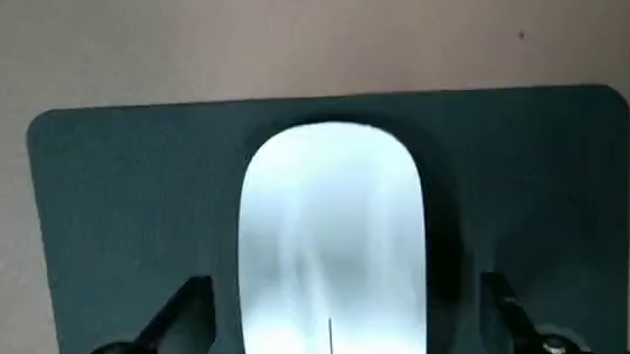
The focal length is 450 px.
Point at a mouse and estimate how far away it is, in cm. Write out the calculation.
Pixel: (331, 235)
Edges: (239, 259), (426, 259)
Apparent span = 426 − 239 = 187 px
True span ≈ 5.9 cm
Distance from the camera = focal length × true span ÷ apparent span = 450 × 5.9 ÷ 187 = 14.2 cm
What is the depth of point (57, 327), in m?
0.172
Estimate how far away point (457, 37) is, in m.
0.148
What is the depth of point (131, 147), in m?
0.161
